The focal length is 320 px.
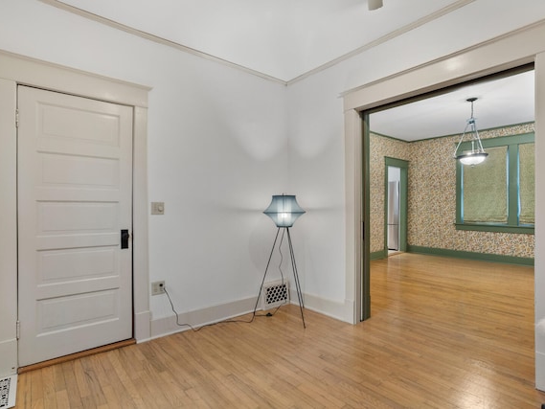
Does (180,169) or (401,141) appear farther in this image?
(401,141)

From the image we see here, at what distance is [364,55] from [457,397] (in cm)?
282

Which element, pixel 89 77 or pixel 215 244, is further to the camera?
pixel 215 244

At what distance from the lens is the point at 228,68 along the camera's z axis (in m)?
3.33

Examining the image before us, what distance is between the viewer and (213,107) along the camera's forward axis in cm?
320

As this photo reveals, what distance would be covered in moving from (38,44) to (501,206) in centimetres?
737

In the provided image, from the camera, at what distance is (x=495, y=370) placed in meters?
2.19

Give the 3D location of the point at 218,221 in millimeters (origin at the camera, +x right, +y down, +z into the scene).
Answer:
(-546, 176, 3242)

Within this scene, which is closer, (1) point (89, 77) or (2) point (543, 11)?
(2) point (543, 11)

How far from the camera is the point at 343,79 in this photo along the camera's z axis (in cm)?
318

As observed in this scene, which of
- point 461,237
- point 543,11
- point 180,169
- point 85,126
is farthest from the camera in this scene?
point 461,237

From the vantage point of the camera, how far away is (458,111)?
5090mm

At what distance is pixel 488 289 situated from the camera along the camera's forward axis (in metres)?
4.21

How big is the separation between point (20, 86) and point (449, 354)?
3.76 m

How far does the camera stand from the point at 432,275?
5.08m

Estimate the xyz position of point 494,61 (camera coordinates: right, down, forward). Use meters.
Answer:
(1.53, -0.98, 2.14)

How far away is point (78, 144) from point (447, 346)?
133 inches

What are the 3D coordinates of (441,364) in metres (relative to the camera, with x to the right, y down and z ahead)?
(1.24, 1.17, 2.29)

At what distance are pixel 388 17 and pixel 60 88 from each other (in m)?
2.62

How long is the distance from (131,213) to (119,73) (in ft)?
3.86

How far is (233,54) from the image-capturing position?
318 cm

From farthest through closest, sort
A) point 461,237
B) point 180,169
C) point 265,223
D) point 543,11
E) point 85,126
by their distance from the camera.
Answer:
point 461,237 → point 265,223 → point 180,169 → point 85,126 → point 543,11

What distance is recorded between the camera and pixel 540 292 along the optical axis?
1.96 metres
